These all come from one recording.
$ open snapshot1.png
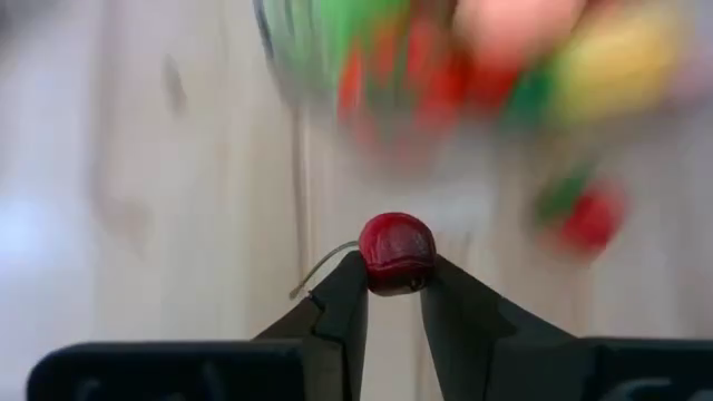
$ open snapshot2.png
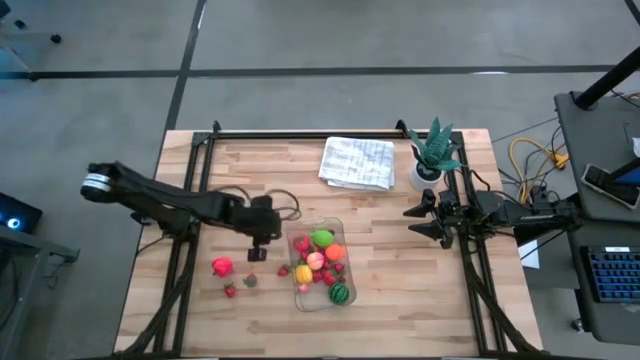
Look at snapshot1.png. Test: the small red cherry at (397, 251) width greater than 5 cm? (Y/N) N
